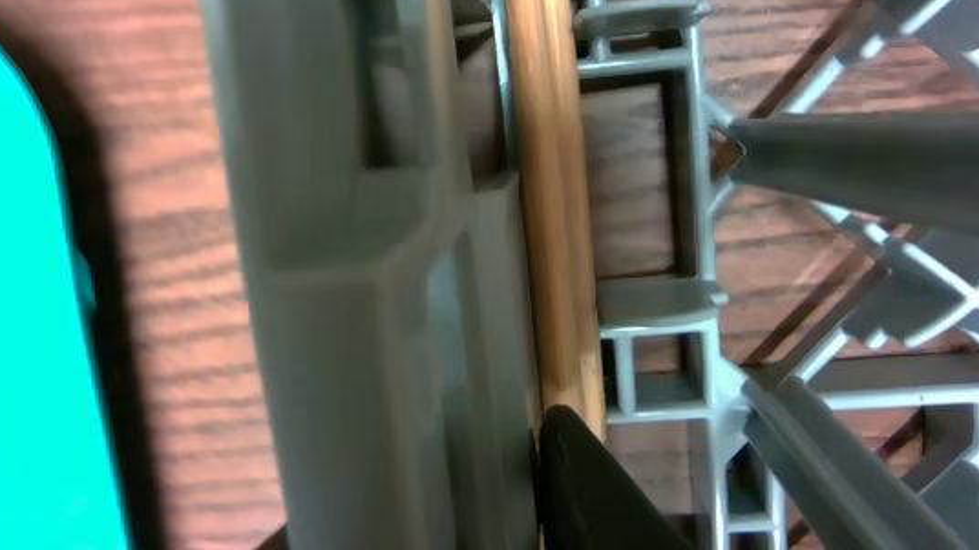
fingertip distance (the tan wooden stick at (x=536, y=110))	5.5 centimetres
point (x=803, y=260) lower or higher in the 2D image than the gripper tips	higher
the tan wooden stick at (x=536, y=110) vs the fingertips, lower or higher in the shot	higher
